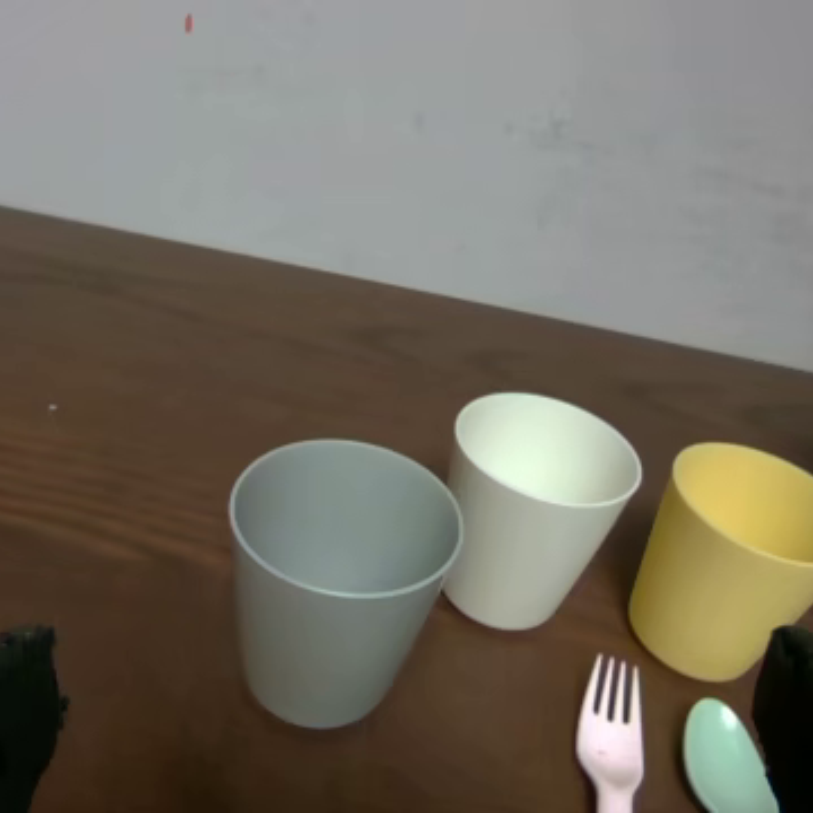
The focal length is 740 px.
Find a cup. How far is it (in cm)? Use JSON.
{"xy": [344, 516], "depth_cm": 28.7}
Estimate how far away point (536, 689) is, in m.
0.30
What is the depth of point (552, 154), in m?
0.55
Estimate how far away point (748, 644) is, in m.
0.30
